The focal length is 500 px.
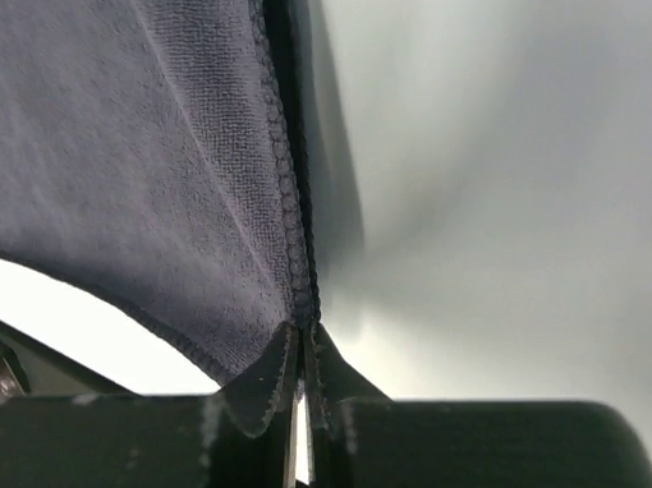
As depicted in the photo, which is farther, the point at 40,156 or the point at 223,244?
the point at 40,156

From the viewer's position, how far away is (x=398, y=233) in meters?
0.140

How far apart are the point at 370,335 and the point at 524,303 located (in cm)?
5.5

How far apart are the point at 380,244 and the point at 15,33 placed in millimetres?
172

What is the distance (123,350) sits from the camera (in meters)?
0.299

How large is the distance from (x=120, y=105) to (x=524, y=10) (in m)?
0.136

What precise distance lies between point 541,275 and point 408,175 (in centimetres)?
4.0

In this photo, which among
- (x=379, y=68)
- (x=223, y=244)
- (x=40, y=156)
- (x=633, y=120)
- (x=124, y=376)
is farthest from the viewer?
(x=124, y=376)

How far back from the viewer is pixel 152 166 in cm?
17.9

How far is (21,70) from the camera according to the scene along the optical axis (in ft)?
0.678

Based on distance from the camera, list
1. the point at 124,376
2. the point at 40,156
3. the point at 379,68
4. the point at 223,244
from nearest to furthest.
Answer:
1. the point at 379,68
2. the point at 223,244
3. the point at 40,156
4. the point at 124,376

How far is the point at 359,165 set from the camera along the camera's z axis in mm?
136

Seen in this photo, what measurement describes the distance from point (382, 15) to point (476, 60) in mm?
23

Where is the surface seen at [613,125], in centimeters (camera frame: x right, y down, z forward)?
(5.5, -2.3, 9.8)

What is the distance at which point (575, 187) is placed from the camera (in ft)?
0.353

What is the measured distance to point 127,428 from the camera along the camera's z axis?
32 mm

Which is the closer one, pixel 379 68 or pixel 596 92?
pixel 596 92

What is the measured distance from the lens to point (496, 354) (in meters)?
0.142

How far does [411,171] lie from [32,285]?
0.307m

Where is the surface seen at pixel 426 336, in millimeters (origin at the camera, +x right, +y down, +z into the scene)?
(30, 28, 153)

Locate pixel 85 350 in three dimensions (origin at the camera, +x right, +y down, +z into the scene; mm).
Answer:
(-166, 74, 335)

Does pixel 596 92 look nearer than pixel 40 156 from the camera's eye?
Yes

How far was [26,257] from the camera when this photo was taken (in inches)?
11.05
